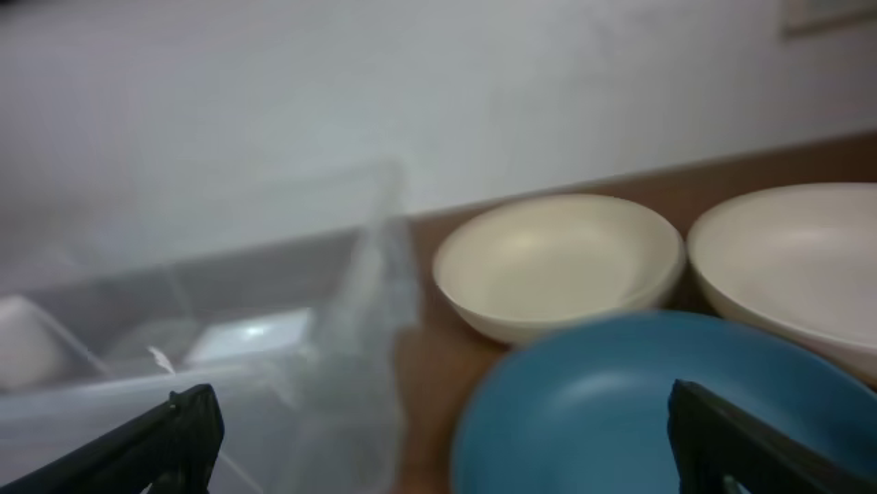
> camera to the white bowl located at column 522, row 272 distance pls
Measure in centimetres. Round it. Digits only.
45
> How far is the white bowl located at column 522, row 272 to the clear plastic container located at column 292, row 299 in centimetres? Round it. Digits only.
25
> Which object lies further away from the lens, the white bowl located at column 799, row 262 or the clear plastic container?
clear plastic container
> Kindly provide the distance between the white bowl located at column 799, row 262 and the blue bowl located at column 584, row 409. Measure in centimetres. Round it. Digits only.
23
